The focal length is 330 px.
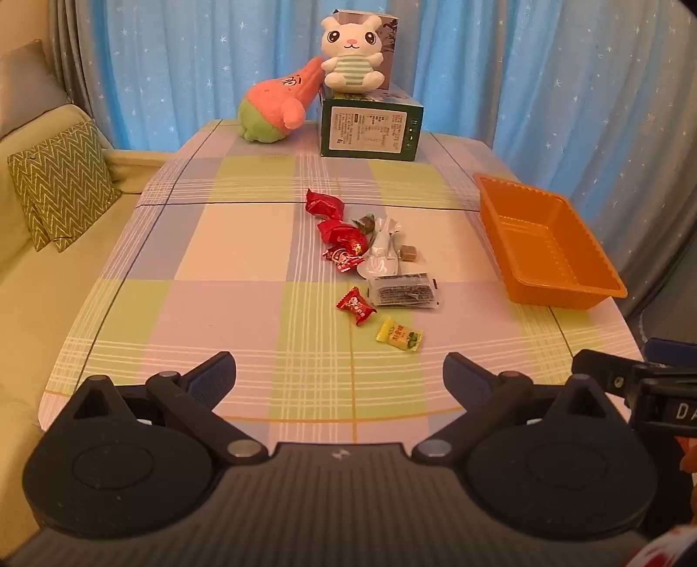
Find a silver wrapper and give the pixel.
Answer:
[384,248]

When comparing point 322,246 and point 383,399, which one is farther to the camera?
point 322,246

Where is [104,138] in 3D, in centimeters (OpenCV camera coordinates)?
(-103.7, -60.5, 106.3)

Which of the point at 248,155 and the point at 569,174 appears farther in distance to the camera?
the point at 569,174

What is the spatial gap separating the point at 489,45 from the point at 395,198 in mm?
588

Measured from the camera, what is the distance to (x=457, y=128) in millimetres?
896

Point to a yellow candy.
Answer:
(400,334)

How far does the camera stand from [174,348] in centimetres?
30.8

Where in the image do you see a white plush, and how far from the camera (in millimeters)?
[354, 52], 527 millimeters

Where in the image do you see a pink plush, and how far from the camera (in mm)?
(279, 102), 607 mm

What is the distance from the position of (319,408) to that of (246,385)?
0.074m

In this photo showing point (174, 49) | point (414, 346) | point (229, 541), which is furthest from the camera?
point (174, 49)

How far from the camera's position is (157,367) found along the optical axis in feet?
0.950

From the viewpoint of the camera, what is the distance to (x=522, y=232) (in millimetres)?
517

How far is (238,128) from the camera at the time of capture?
0.732 meters

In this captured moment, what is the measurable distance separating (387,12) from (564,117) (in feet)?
1.959

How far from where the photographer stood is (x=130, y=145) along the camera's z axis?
1152mm

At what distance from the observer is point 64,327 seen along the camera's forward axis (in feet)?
2.098

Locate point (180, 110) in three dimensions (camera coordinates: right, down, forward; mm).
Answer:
(-614, -634, 1027)

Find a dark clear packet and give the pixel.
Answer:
(402, 291)

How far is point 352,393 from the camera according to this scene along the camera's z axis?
29.7 centimetres

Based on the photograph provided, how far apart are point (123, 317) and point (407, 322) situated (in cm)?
33.8

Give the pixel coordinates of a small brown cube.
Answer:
(409, 253)
